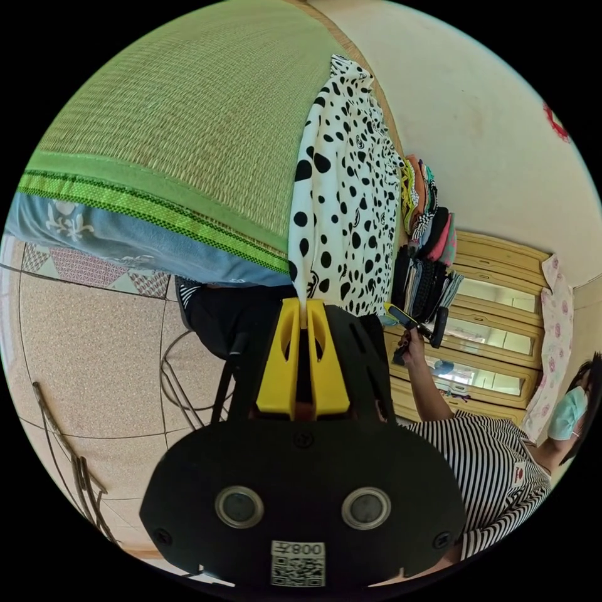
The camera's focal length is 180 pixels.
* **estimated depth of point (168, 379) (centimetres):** 55
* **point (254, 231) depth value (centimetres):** 14
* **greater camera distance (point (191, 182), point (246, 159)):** point (246, 159)
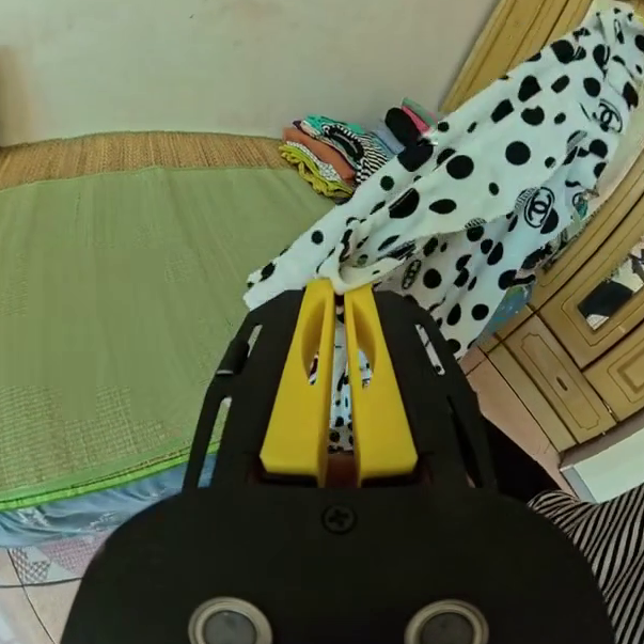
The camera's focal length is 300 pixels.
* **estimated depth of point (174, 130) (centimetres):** 86
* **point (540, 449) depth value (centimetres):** 134
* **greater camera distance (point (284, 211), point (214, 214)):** point (284, 211)
